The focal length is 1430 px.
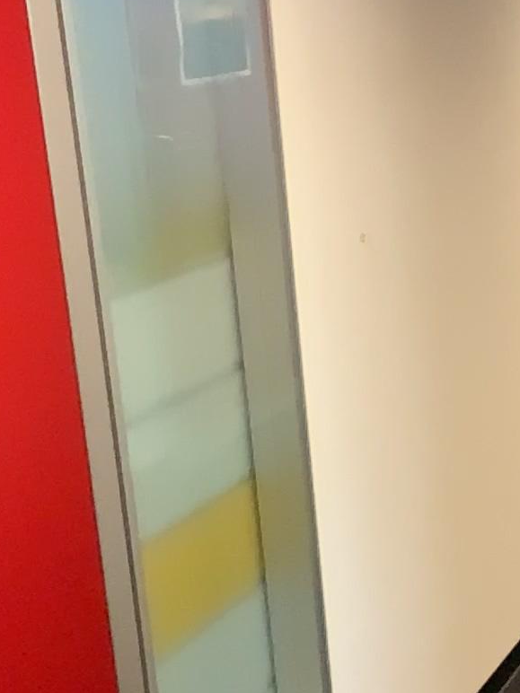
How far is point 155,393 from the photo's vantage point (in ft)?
6.47

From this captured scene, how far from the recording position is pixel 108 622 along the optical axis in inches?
67.8

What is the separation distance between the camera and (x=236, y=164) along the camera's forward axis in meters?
2.08

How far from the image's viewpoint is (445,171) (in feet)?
8.40

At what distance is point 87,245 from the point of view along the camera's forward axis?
1652 mm

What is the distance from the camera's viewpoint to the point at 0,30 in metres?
1.53

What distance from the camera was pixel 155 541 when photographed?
2007mm

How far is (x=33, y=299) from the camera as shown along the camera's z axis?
160 centimetres

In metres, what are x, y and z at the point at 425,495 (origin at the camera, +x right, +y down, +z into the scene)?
(0.30, 0.27, 2.55)

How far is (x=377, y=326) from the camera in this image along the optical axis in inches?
93.7
